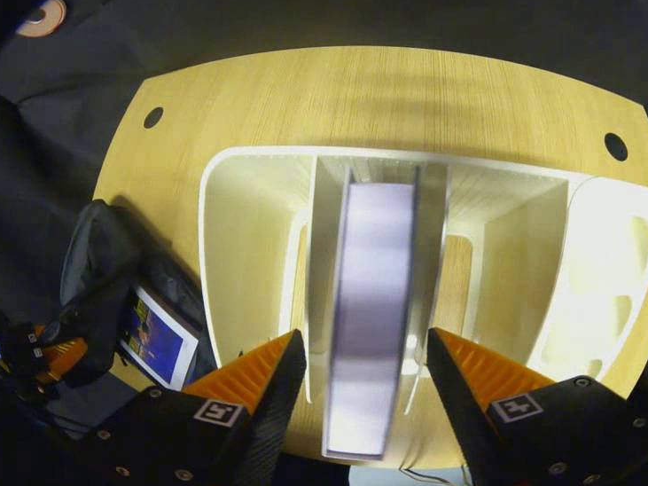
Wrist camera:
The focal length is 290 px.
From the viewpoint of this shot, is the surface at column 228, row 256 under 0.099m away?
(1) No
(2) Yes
(1)
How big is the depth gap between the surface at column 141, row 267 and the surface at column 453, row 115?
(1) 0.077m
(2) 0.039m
(1)
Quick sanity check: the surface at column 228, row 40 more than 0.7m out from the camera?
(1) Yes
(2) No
(2)
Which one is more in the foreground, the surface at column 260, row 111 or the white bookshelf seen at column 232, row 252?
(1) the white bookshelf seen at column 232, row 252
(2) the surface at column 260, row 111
(1)
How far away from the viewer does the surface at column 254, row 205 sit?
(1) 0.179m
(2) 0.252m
(2)
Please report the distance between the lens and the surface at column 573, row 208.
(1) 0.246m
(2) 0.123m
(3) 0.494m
(2)
